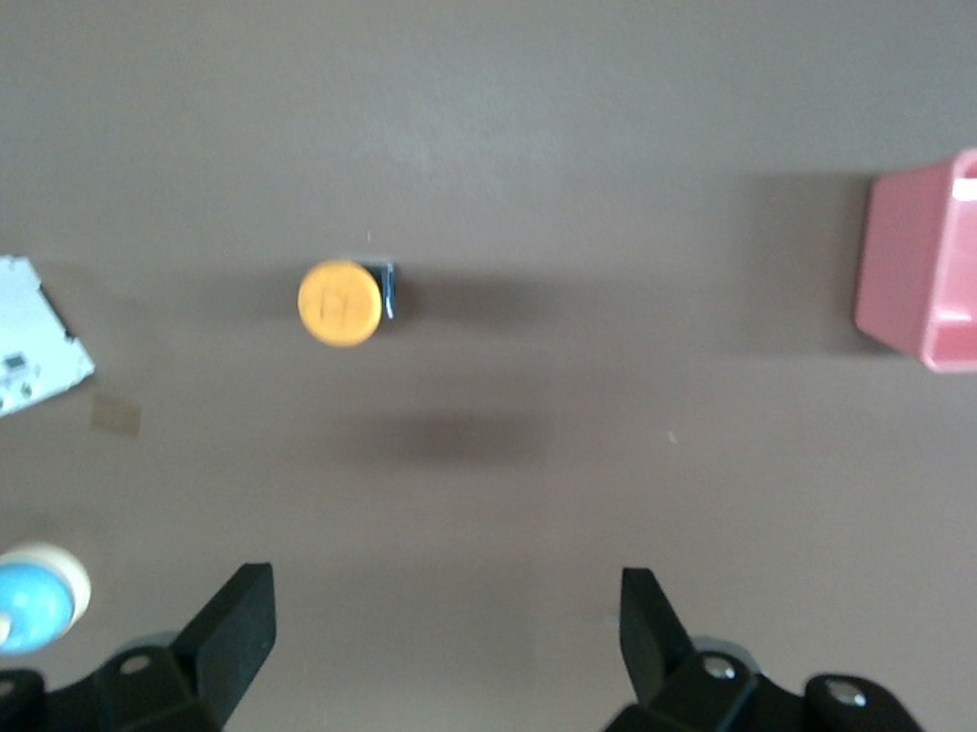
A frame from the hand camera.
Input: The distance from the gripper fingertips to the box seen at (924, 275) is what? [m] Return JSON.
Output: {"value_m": 0.293}
